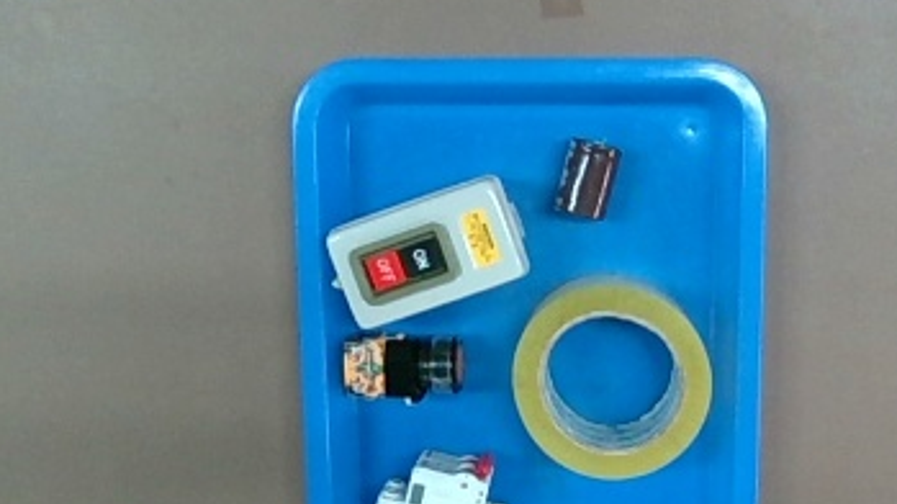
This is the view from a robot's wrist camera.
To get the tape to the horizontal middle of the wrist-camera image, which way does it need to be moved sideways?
left
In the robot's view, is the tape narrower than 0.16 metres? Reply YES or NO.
YES
